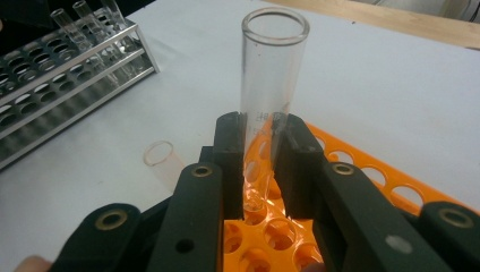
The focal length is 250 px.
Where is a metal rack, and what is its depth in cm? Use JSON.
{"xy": [53, 87], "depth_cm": 29.7}
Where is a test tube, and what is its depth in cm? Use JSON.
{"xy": [275, 27], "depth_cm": 6.8}
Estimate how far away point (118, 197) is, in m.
0.239
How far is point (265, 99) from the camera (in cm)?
7.2
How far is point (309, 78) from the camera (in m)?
0.303
